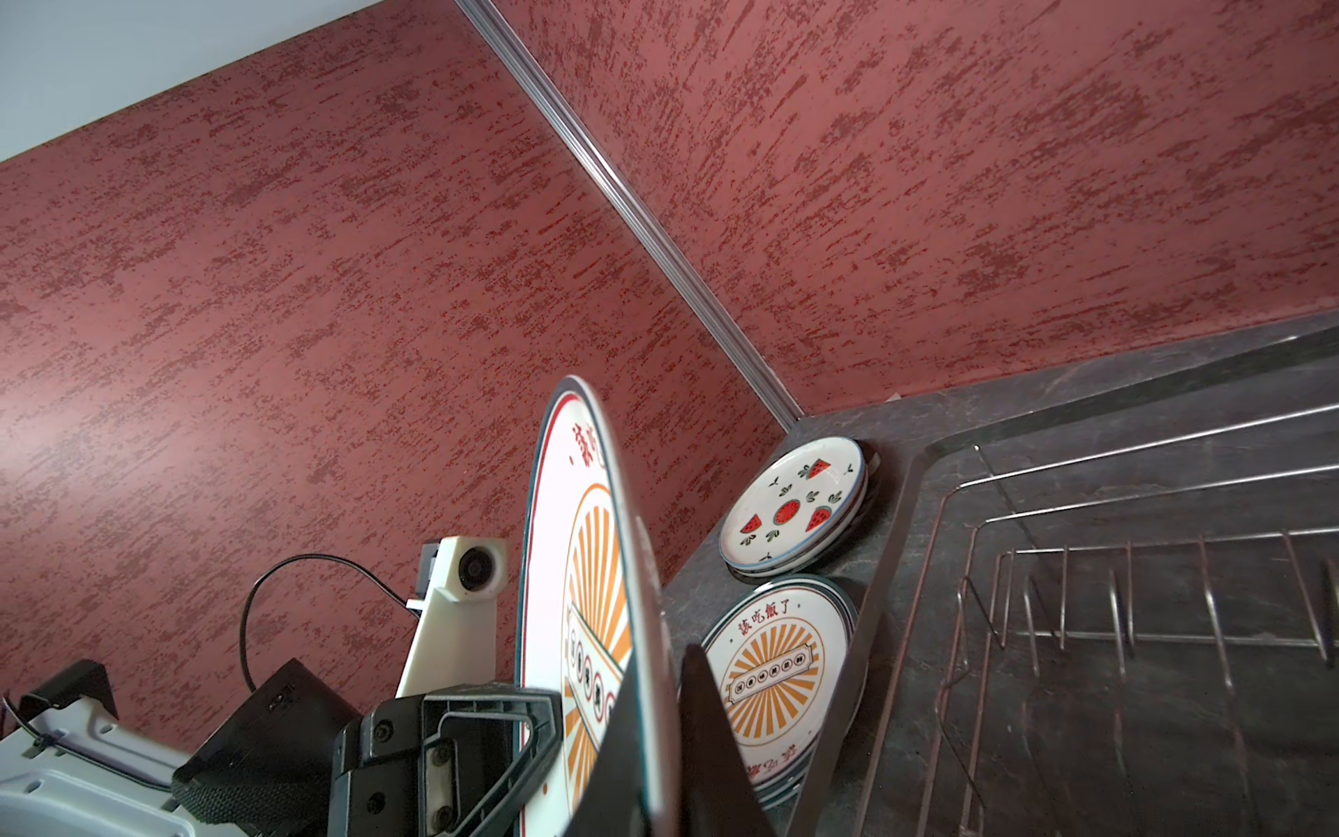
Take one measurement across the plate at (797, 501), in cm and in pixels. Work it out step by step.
True size: about 20.2 cm
Opposite edges: (731, 565), (858, 445)
Size in the image = sqrt((858 - 731)^2 + (565 - 445)^2) = 175 px
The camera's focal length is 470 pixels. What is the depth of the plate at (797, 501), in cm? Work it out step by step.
Depth = focal length * true size / size in the image = 470 * 20.2 / 175 = 54.3 cm
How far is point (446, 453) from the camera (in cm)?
68.9
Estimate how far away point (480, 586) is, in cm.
25.6
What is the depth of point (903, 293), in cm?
58.5
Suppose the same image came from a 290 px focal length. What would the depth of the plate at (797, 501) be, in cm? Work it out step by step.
Depth = focal length * true size / size in the image = 290 * 20.2 / 175 = 33.5 cm
